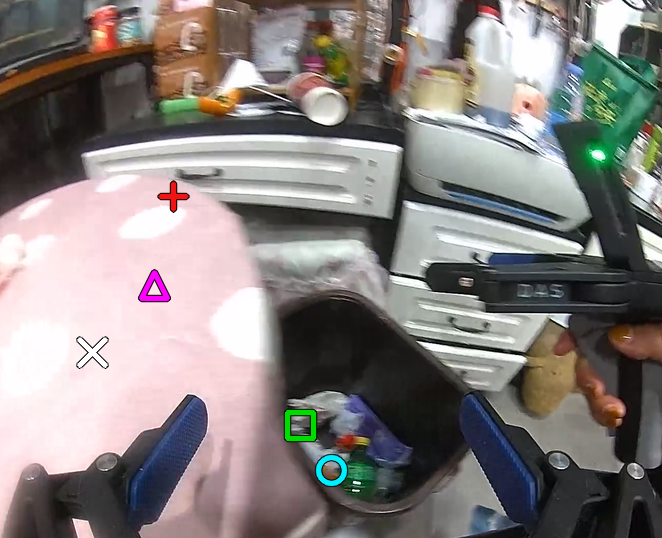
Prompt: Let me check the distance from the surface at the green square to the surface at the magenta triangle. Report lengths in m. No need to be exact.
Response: 0.42 metres

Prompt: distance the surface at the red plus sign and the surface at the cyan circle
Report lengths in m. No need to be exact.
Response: 0.49 metres

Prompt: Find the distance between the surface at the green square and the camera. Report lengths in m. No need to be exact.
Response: 0.53 metres

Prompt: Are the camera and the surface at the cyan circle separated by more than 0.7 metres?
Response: nope

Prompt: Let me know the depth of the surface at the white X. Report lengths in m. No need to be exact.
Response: 0.16 metres

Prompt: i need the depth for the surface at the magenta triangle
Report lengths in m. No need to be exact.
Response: 0.22 metres

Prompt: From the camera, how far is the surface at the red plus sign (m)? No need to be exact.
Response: 0.34 metres

